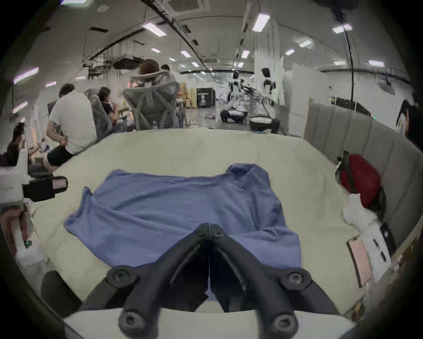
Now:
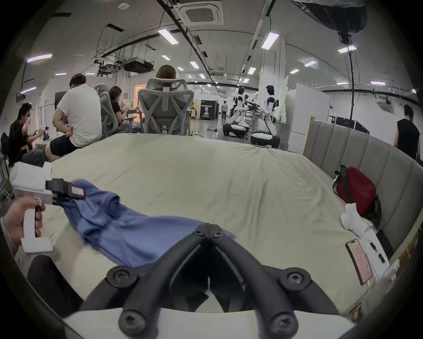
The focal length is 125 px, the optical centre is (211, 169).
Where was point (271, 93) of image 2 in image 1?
[267, 75]
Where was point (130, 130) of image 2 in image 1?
[125, 128]
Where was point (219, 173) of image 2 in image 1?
[213, 167]
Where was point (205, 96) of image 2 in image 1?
[200, 84]
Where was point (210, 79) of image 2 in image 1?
[203, 66]
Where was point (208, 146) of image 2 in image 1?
[202, 138]
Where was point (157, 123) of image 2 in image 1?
[147, 119]
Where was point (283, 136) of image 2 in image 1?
[283, 118]
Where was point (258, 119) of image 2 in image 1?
[255, 103]
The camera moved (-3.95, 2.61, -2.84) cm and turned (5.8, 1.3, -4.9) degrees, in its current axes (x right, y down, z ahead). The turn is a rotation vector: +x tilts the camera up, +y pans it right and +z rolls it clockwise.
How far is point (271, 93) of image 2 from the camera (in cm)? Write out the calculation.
Match in image 1: (267, 75)
Lens distortion: too large to triangulate
Depth by eye ≈ 231.3 cm
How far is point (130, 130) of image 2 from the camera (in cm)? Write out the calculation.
Match in image 1: (125, 128)
Lens distortion: too large to triangulate
Depth by eye ≈ 149.4 cm
